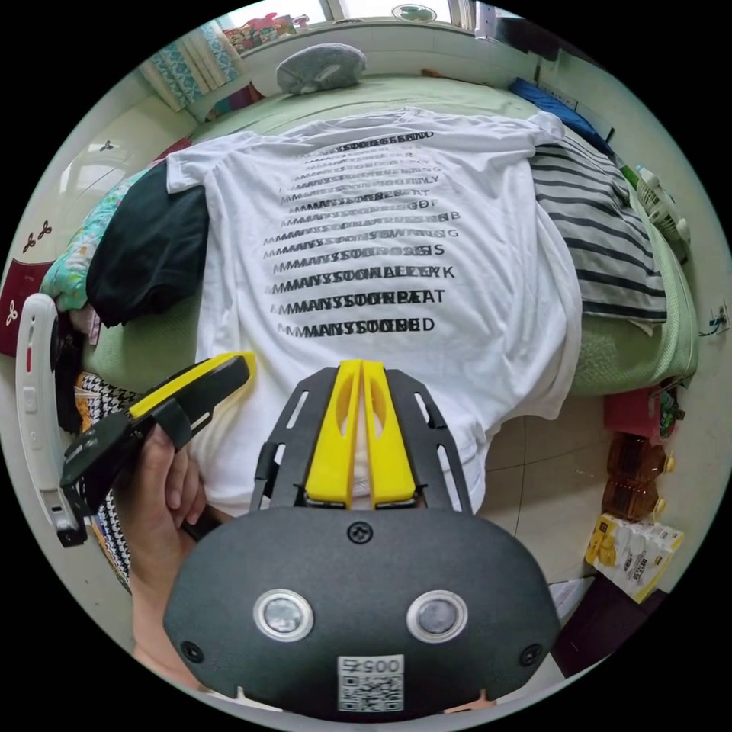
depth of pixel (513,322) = 18.2 centimetres.
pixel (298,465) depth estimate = 6.5 centimetres.
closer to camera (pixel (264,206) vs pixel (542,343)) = Pixel (542,343).
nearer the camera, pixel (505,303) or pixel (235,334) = Pixel (505,303).
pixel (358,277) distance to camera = 20.6 centimetres.
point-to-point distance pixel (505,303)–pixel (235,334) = 30.2 centimetres.
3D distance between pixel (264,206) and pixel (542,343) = 42.0 centimetres.
